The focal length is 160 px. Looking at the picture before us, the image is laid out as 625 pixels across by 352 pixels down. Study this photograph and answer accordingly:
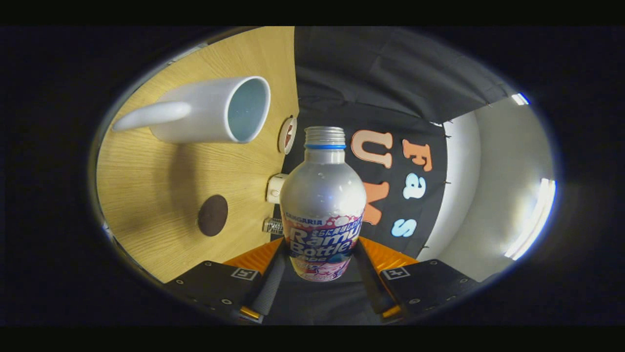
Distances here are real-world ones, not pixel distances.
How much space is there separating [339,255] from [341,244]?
0.050 feet

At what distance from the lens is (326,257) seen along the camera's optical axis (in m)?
0.110

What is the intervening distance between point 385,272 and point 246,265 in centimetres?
9.0

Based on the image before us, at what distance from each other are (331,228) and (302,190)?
0.034m

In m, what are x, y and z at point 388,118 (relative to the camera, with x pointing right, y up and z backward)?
(0.397, 0.388, -0.749)

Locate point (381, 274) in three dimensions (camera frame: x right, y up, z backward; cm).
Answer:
(3.8, -6.5, -7.0)

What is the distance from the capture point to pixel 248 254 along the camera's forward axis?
9.9cm

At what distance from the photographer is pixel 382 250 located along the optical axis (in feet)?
0.349

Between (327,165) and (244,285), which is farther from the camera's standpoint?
(327,165)

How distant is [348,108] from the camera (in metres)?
0.737

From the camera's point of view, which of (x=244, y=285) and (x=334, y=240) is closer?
(x=244, y=285)

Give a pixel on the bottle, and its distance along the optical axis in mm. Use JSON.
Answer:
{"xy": [322, 210], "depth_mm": 94}

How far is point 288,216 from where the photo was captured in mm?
106

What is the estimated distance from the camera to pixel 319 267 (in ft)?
0.373

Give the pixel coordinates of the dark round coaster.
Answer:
(213, 215)

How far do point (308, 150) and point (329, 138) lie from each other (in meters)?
0.017

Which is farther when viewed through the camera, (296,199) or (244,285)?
(296,199)

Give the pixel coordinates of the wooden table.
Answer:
(146, 195)

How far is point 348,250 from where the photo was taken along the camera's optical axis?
0.116 metres

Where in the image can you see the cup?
(215,110)

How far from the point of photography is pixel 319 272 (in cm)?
11.6
